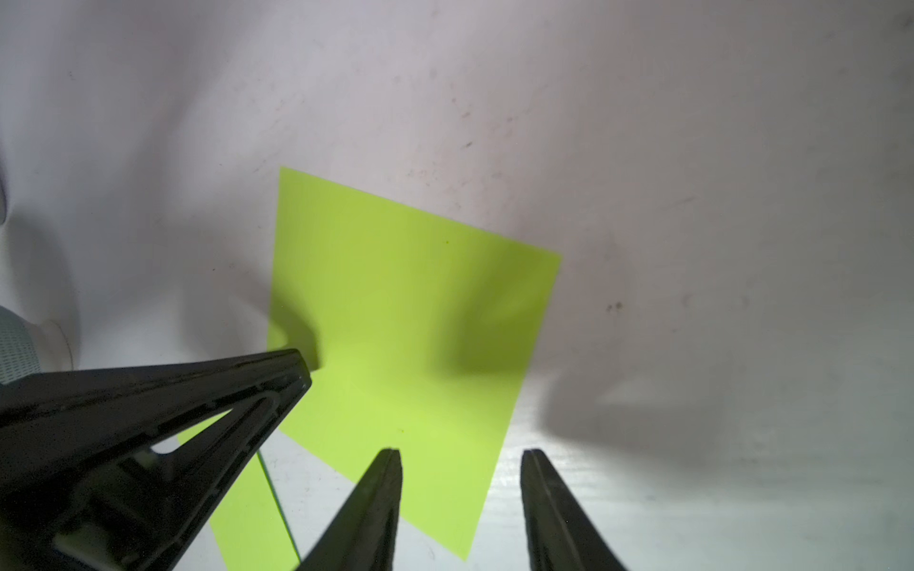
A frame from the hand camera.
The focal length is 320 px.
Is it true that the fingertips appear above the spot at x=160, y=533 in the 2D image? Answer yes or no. yes
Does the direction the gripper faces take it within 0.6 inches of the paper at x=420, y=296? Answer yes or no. no
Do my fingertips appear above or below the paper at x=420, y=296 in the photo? below
